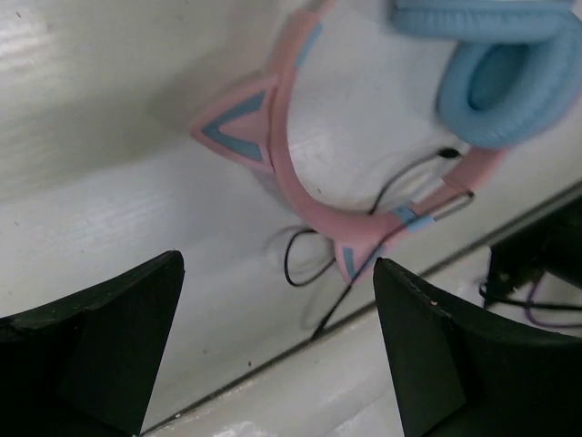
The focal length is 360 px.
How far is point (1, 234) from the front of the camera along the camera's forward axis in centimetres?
17.2

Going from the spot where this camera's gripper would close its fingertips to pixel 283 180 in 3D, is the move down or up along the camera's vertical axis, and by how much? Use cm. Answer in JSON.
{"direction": "up", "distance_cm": 3.9}

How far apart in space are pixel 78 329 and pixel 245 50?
15.9 centimetres

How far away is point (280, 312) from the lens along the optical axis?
28.1 cm

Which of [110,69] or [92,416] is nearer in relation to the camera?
[92,416]

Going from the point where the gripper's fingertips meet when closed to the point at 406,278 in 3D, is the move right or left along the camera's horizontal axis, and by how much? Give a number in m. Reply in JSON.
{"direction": "right", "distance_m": 0.043}

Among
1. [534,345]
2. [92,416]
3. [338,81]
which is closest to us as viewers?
[534,345]

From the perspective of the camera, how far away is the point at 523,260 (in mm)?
408

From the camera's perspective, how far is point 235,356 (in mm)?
278

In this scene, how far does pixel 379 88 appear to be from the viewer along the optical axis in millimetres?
235

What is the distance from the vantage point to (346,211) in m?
0.267

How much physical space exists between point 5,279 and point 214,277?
112 mm

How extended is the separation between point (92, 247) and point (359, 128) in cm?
18.0

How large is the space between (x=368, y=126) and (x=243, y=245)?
11.7cm

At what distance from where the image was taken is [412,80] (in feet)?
0.801

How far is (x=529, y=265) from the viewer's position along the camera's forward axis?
41.8 cm

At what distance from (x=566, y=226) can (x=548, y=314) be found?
198mm

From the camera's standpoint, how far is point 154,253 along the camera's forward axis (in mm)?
213

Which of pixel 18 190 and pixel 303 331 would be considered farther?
pixel 303 331

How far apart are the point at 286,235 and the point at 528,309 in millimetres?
417

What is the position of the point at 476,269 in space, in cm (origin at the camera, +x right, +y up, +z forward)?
(19.8, -5.0, 37.8)

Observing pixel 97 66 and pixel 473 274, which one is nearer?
pixel 97 66

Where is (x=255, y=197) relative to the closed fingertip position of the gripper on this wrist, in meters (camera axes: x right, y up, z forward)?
(-0.017, 0.032, 0.078)

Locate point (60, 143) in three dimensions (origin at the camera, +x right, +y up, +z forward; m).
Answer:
(-0.109, 0.037, 0.167)

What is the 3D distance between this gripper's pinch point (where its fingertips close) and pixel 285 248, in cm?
10.6

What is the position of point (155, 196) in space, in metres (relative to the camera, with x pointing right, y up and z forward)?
(-0.076, 0.014, 0.198)

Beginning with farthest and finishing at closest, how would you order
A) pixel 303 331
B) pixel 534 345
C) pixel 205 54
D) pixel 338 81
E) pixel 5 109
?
pixel 303 331, pixel 338 81, pixel 205 54, pixel 5 109, pixel 534 345
